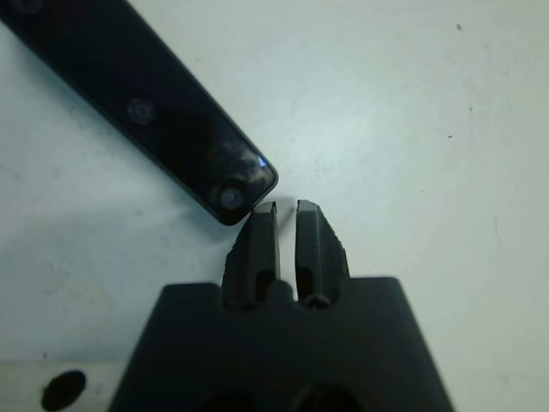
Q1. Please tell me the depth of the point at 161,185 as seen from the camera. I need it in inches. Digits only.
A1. 4.1

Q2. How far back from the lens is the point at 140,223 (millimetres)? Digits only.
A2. 105

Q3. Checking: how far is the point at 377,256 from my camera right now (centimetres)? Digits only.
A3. 14.1

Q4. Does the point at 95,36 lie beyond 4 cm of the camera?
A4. Yes.

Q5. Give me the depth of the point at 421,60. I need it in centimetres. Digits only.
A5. 12.3

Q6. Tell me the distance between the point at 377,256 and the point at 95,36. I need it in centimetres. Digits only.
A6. 14.3

